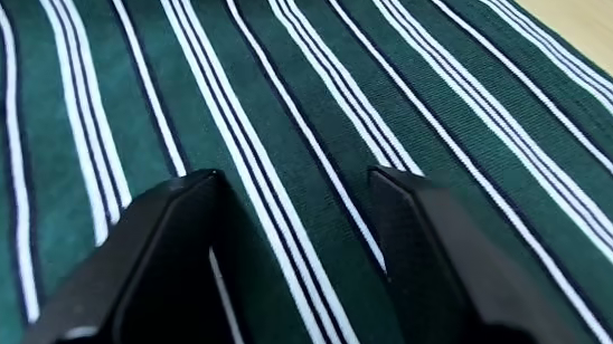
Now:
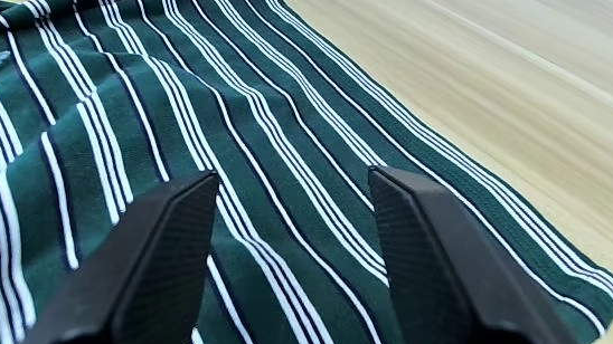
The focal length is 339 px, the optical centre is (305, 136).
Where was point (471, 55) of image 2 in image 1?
out of view
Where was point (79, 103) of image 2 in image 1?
moved
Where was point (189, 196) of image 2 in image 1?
on the gripper
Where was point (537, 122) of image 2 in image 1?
out of view
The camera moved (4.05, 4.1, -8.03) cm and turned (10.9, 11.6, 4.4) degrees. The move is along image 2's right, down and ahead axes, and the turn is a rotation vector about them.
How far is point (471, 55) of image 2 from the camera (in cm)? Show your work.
In image 1: out of view, so can't triangulate
Depth: about 24.5 cm
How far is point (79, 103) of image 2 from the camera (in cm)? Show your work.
In image 1: it moved, so can't triangulate
Depth: about 15.5 cm
